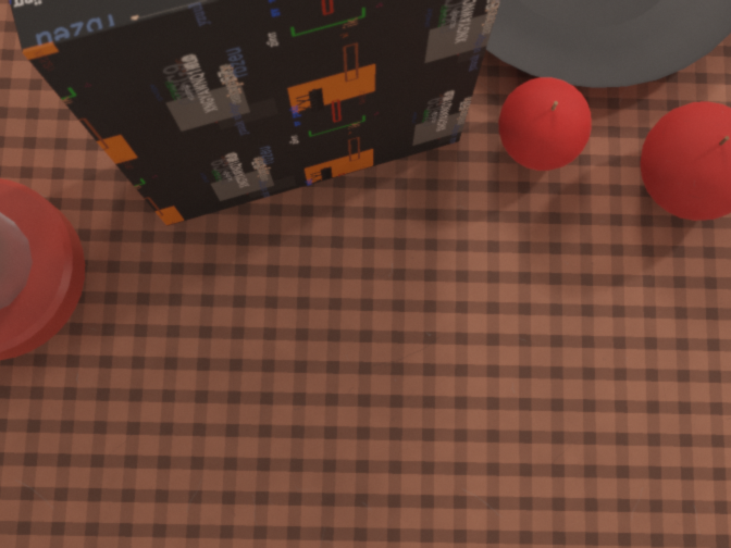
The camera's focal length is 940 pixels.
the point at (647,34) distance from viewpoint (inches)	25.9
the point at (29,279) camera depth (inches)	23.5
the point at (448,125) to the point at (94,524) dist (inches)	13.4
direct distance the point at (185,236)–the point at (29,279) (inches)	4.0
